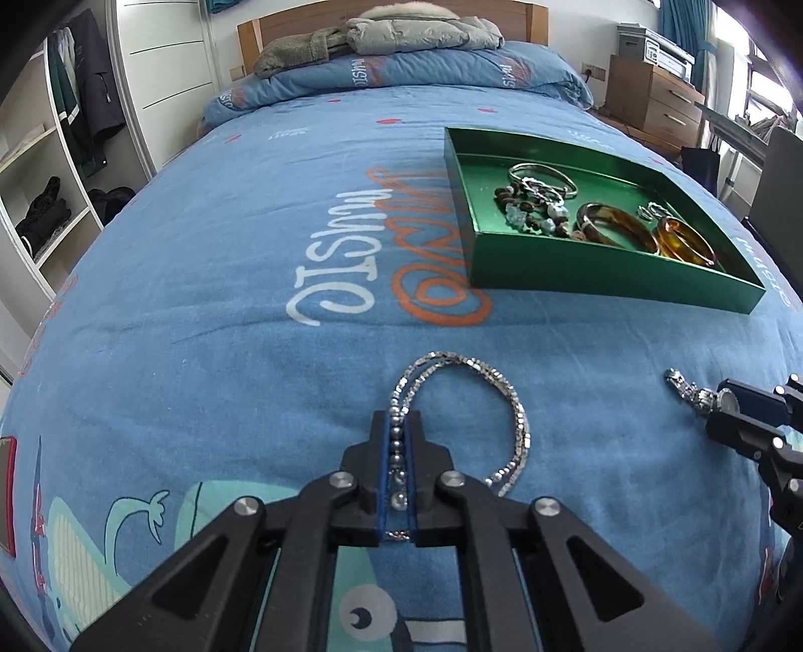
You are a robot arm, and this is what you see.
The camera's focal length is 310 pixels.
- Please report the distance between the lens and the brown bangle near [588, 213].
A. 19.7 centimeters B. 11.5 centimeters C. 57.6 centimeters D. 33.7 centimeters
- A
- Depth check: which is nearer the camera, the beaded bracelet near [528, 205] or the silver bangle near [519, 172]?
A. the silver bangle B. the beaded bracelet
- B
